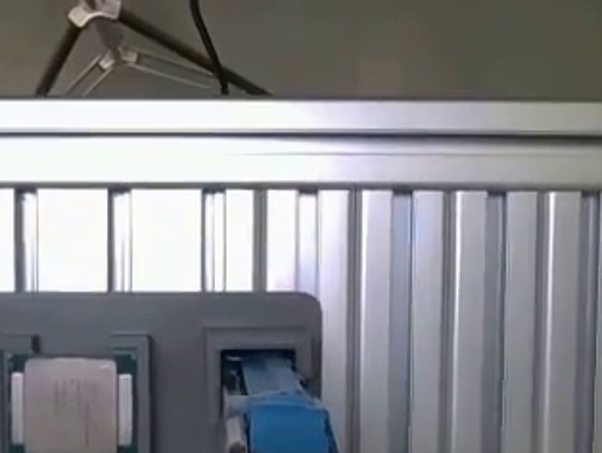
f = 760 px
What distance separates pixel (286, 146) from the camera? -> Estimated at 32.7 centimetres.
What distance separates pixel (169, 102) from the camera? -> Estimated at 32.3 centimetres.
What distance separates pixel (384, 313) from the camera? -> Estimated at 32.6 centimetres.
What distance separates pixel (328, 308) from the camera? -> Estimated at 32.3 centimetres.
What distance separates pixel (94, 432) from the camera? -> Estimated at 28.7 centimetres.
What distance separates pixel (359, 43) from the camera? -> Estimated at 118.4 centimetres.
